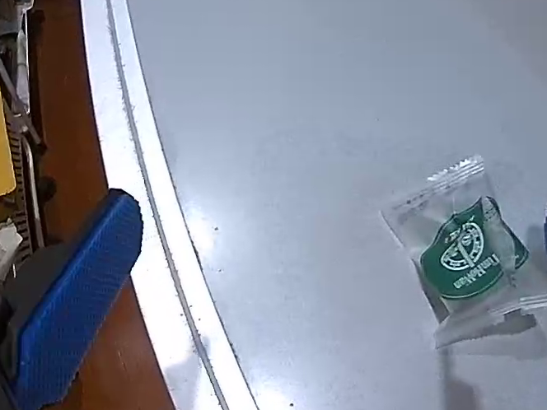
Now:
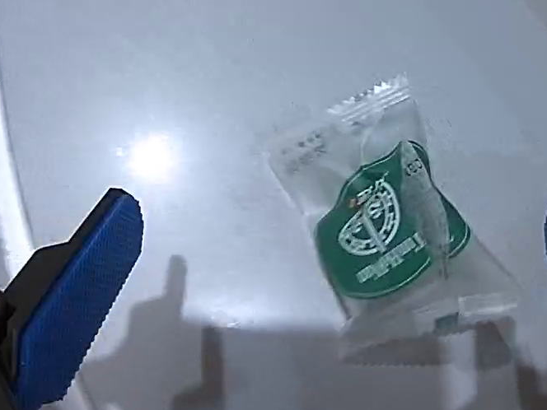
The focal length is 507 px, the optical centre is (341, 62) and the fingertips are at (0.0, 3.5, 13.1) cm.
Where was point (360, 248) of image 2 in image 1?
[456, 265]
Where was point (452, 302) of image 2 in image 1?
[516, 301]
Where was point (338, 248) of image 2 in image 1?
[440, 267]
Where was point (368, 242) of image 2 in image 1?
[462, 261]
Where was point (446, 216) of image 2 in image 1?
[513, 244]
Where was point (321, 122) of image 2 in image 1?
[423, 186]
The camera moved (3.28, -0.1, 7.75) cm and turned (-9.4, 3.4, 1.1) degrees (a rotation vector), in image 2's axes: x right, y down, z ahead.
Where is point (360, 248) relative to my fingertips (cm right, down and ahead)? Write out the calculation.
In image 1: (456, 265)
Lens distortion: too large to triangulate
Depth ≈ 14.0 cm
Right of the camera ≈ 0.5 cm
Down from the camera ≈ 5.4 cm
Offset = (right, down, depth) − fingertips = (0.5, 5.4, 14.0) − (0.0, 3.5, 13.1) = (0.5, 1.9, 0.9) cm
Is that point where the fingertips would close? no
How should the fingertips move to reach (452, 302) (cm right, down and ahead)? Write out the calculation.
In image 1: (516, 301)
Lens distortion: too large to triangulate
Depth ≈ 13.3 cm
Right of the camera ≈ 3.2 cm
Down from the camera ≈ 7.0 cm
Offset = (right, down, depth) − fingertips = (3.2, 7.0, 13.3) − (0.0, 3.5, 13.1) = (3.2, 3.5, 0.2) cm
Is that point where the fingertips would close? no
